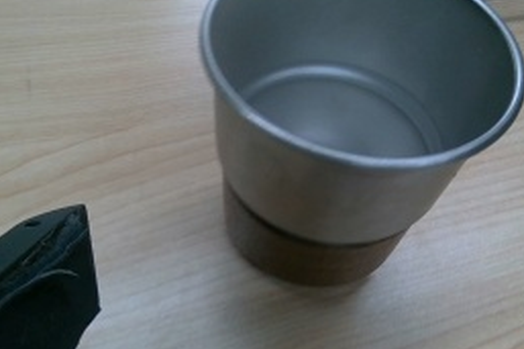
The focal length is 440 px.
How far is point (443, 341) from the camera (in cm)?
15.6
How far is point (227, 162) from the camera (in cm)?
11.9
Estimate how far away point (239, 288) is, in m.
0.16
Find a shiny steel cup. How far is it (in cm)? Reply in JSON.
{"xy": [363, 66], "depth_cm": 14.9}
